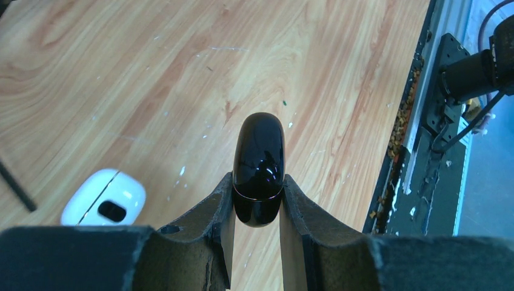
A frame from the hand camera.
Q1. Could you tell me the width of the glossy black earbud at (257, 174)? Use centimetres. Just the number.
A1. 2.2

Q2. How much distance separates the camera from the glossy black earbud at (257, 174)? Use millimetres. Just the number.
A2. 110

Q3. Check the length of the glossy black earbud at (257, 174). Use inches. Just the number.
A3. 2.1

